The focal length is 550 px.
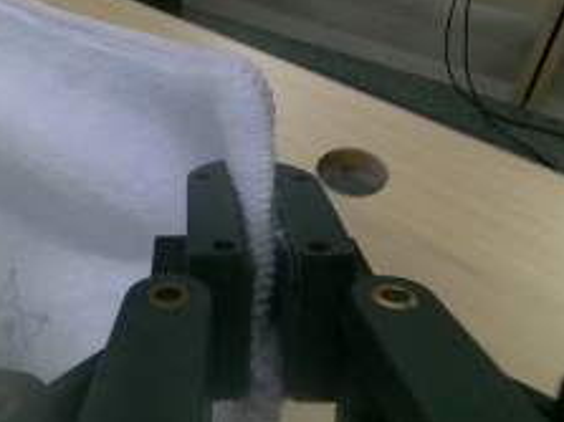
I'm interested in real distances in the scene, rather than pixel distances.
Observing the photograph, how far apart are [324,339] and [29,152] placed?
103mm

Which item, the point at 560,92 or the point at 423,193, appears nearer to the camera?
the point at 423,193

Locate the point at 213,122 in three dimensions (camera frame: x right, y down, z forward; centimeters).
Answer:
(-1.6, -2.1, 12.5)

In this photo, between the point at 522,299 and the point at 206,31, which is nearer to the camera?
the point at 522,299

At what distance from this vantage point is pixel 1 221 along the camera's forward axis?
151 millimetres

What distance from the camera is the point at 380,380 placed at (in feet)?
0.210

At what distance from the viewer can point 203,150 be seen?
128 millimetres

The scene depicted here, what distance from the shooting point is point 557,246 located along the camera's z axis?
0.360 m

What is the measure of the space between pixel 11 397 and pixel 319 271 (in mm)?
43

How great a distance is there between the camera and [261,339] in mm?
87

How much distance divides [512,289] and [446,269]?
0.036m

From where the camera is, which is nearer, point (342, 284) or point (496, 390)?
point (496, 390)

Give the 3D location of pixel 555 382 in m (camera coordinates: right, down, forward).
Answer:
(0.133, 0.084, 0.301)

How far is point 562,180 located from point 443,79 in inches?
49.26

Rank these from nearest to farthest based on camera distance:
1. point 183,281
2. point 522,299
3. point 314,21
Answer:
point 183,281 < point 522,299 < point 314,21

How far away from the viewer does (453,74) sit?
157.8cm

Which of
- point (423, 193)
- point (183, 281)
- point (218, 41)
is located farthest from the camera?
point (218, 41)

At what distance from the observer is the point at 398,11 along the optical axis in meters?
1.807

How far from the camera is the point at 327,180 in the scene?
39.3 centimetres

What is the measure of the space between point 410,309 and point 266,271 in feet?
0.084

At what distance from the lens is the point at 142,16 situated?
21.41 inches

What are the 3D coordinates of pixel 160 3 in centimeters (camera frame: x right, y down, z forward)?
(-32.3, -55.4, 140.3)

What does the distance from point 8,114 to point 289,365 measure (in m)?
0.115
